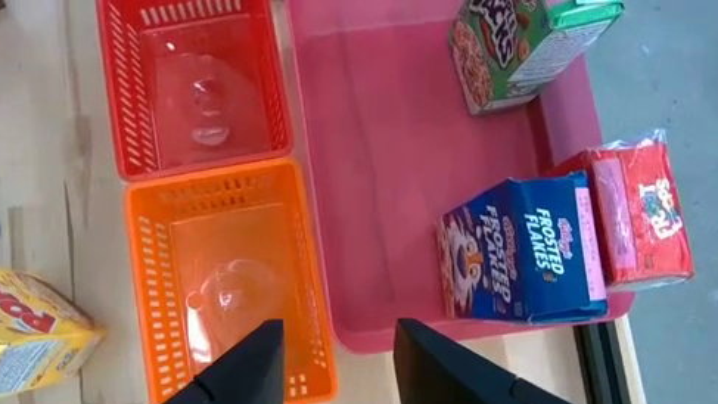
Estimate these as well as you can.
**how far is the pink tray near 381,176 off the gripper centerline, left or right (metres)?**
Close to 0.046 meters right.

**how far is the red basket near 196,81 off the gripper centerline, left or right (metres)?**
Close to 0.095 meters left.

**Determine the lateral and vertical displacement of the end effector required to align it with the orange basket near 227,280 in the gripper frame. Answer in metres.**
Move 0.068 meters left and 0.078 meters down.

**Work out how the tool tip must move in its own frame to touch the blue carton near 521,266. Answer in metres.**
The fingertips will meet the blue carton near 521,266 after a gripper-frame move of 0.093 meters right, 0.026 meters down and 0.120 meters forward.

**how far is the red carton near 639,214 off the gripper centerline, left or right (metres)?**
Close to 0.149 meters right.

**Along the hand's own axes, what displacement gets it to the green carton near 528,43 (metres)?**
Shift 0.116 meters right, 0.078 meters up and 0.203 meters forward.

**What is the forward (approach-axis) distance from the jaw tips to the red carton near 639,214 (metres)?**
The red carton near 639,214 is 0.126 meters ahead.

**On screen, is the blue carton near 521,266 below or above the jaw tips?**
The blue carton near 521,266 appears above the jaw tips in the picture.

